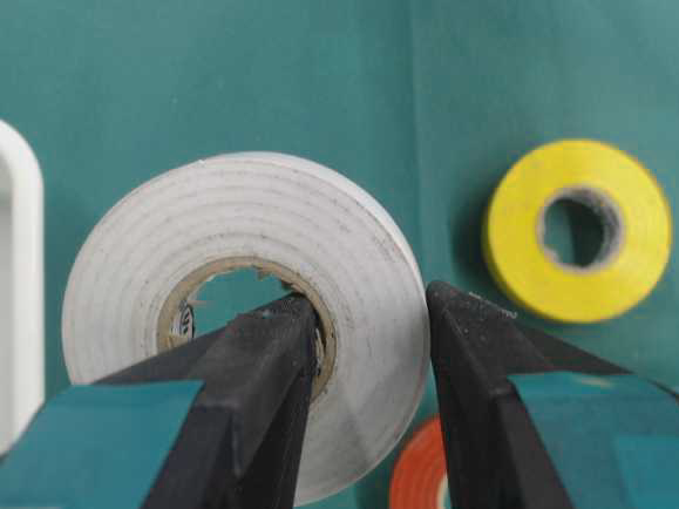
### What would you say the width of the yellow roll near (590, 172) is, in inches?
I'd put it at 2.9 inches.

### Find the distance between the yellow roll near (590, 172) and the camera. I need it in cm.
The camera is 30.6 centimeters from the yellow roll near (590, 172).

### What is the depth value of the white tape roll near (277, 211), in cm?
14.0 centimeters from the camera.

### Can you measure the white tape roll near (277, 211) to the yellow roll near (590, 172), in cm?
I get 20.1 centimeters.

